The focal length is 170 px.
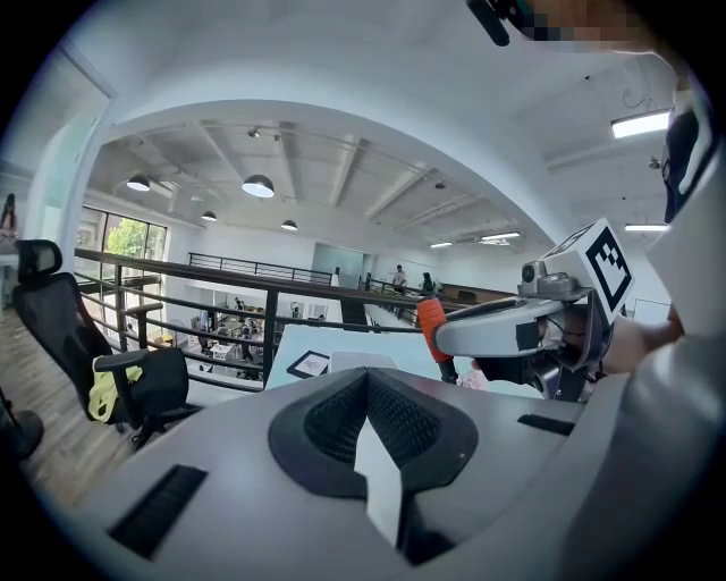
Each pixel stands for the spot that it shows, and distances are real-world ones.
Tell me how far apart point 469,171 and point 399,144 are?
27.41 inches

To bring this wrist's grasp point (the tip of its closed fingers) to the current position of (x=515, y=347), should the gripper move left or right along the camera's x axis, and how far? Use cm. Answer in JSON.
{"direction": "right", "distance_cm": 9.7}

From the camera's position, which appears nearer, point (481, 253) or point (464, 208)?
point (464, 208)

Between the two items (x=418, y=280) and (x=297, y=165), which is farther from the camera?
(x=418, y=280)

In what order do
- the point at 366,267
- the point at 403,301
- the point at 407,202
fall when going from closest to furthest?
the point at 403,301, the point at 407,202, the point at 366,267

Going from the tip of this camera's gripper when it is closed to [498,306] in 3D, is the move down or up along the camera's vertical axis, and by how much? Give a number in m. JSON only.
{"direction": "up", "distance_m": 0.033}

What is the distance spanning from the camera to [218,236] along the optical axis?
200.73 inches

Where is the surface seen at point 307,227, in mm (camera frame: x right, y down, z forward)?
(-2011, -2180, 5857)

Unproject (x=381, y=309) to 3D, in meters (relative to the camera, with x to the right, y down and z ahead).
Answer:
(0.595, 0.710, 5.538)

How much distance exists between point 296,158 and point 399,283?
193.70 inches

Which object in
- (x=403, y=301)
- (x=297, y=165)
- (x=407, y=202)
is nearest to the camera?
(x=403, y=301)

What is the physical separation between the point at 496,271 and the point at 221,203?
10211 millimetres

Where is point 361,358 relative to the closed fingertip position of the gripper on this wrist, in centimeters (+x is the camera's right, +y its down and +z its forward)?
(-1.5, 16.6, 39.8)

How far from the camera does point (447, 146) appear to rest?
3.780 ft

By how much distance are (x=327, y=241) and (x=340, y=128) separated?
16.817 feet

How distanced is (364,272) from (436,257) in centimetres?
322.9

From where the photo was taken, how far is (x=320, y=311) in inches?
222.66

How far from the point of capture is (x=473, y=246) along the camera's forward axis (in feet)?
19.042

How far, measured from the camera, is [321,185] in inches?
199.04

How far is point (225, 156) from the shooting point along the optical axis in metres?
2.766

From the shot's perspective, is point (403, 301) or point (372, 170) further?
point (372, 170)

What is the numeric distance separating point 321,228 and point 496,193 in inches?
217.56

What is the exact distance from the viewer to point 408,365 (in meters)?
0.681

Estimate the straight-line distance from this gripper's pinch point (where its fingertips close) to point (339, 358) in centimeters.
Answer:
41.5

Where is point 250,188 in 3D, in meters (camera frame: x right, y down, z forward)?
(-1.836, -1.602, 2.252)

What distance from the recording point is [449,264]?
6484mm

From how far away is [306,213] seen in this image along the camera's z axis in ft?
19.042
